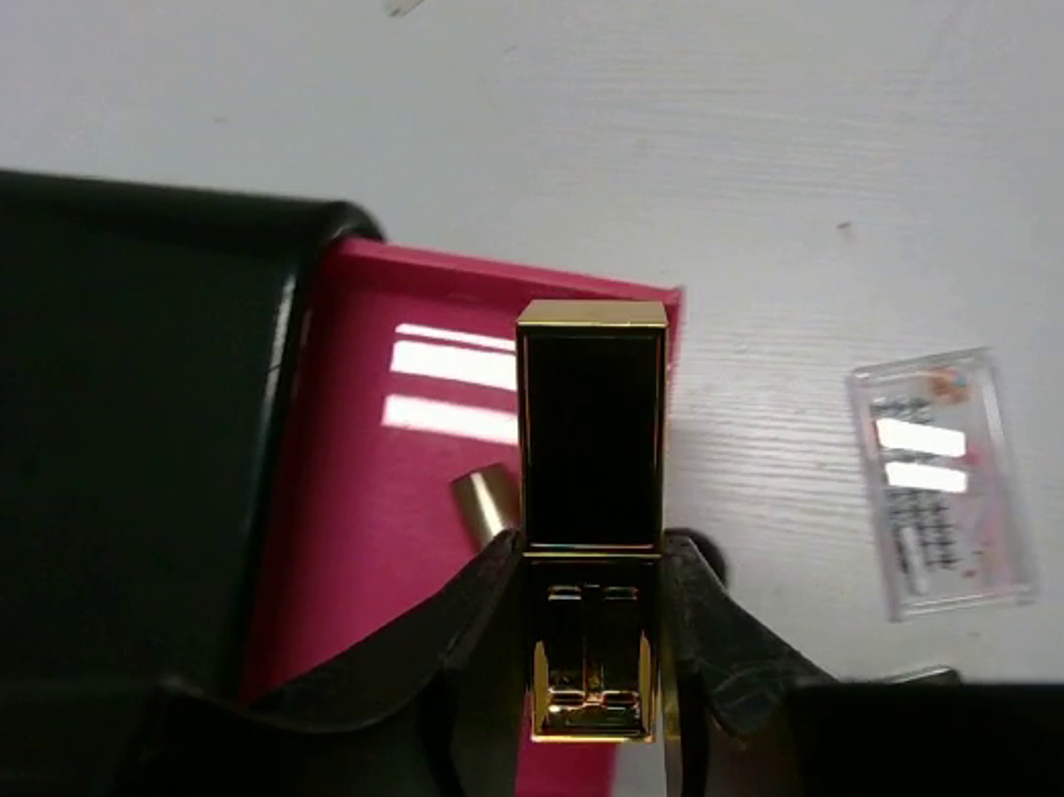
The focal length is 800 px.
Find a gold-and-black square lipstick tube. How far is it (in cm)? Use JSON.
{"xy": [592, 357], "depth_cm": 12.2}
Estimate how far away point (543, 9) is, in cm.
41.7
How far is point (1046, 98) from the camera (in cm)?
38.2
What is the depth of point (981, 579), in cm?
36.4
